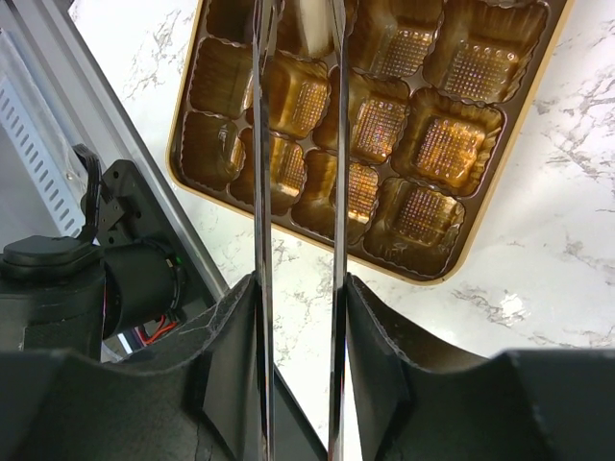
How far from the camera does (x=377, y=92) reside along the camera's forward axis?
0.715 ft

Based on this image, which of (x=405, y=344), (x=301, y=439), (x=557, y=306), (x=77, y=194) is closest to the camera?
(x=405, y=344)

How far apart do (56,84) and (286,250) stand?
27.2cm

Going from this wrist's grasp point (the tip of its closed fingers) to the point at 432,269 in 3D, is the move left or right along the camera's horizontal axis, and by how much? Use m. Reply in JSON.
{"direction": "right", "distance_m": 0.065}

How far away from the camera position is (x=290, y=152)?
0.251 metres

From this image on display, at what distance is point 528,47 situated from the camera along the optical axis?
178 mm

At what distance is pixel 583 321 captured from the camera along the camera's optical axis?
0.665 feet

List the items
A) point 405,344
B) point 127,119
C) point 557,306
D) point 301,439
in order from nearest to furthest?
point 405,344 → point 557,306 → point 301,439 → point 127,119

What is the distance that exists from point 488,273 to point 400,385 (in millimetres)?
181

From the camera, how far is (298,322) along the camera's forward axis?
0.892 ft

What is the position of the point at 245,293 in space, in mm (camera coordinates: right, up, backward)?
(-19, -20, -121)

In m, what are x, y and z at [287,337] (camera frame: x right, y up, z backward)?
(-0.013, -0.078, -0.277)

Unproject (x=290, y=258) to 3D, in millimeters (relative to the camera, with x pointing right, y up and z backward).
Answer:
(-11, -20, -269)

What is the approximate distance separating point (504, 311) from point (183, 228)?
0.771 feet

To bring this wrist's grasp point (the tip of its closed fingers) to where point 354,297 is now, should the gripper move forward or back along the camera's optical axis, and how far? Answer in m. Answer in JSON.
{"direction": "back", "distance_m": 0.028}

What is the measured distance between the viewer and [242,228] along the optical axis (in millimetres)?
282

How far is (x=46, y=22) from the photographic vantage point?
34.1 cm

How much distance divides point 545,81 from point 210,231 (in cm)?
23.7

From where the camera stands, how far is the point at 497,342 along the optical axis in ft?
0.725

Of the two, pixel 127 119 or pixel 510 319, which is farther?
pixel 127 119

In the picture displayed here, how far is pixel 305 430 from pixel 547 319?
0.182 metres

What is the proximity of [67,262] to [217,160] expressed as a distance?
10.4cm

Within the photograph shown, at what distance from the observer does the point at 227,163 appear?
9.54 inches

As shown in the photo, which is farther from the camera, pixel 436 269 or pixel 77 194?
pixel 77 194

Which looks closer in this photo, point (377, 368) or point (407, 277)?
point (377, 368)

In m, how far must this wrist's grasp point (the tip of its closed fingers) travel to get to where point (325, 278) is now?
0.113

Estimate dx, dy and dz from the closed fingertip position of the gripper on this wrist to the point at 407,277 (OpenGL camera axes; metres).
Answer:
(0.052, -0.002, -0.035)
